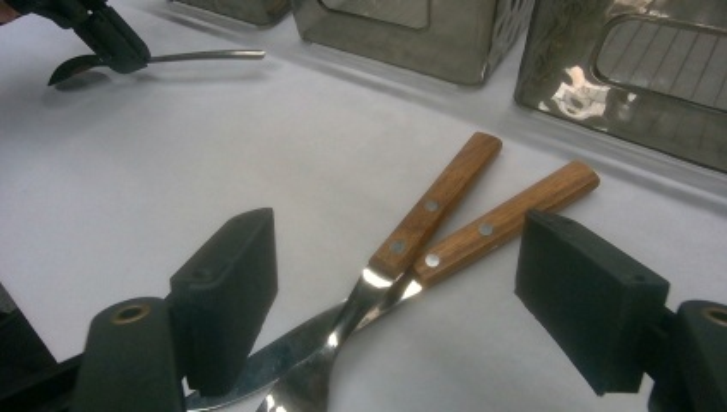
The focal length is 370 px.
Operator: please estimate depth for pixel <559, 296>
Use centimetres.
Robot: 8.2 centimetres
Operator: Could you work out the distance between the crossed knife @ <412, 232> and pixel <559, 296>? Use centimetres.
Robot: 7.7 centimetres
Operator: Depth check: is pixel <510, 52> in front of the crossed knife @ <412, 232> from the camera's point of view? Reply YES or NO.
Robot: NO
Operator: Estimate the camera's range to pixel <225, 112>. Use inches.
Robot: 9.8 inches
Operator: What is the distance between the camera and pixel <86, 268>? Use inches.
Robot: 7.4 inches
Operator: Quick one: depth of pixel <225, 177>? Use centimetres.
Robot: 21.3 centimetres
